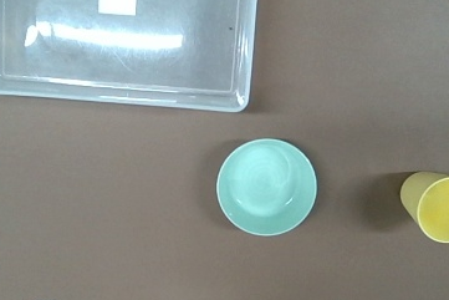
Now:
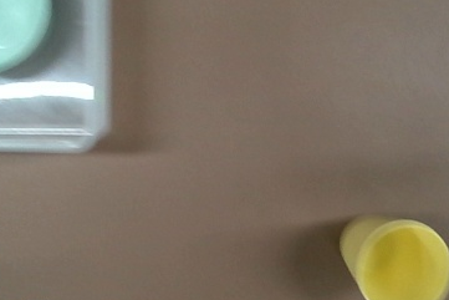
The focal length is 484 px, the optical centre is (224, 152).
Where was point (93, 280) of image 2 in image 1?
[218, 203]
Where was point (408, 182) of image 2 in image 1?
out of view
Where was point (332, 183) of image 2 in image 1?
[399, 145]
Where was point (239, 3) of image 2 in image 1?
[344, 5]
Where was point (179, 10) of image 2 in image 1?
[298, 8]
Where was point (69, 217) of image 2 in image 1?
[204, 156]
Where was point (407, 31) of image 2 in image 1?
out of view
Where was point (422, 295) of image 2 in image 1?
out of view
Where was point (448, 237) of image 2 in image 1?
out of view
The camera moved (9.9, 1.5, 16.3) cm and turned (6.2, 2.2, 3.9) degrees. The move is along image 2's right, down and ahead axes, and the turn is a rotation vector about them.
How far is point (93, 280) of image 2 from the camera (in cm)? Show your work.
Match in image 1: (218, 203)
Lens distortion: small
With the camera's turn undone = (218, 203) rotated by (-6.2, -2.2, -3.9) degrees = (204, 258)
Shift in x = 204 − 93 = 111 px
Pixels from centre = 204 − 224 = -20 px
Depth = (focal length × move right − pixels from centre × move ahead) / shift = (484 × 9.9 − (-20) × 16.3) / 111 = (4791.6 − (-326)) / 111 = 5117.6 / 111 = 46.1 cm
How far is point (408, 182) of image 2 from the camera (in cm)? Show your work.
Match in image 1: out of view, so can't triangulate
Estimated depth ≈ 45.9 cm
